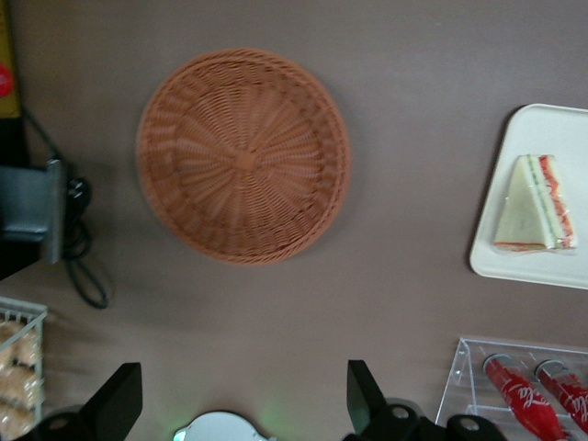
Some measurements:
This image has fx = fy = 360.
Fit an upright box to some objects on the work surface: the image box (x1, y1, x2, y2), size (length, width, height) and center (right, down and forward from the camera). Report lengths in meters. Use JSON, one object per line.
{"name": "round wicker basket", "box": [137, 49, 350, 265], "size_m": [0.283, 0.283, 0.054], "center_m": [-0.069, -0.084, 0.511]}

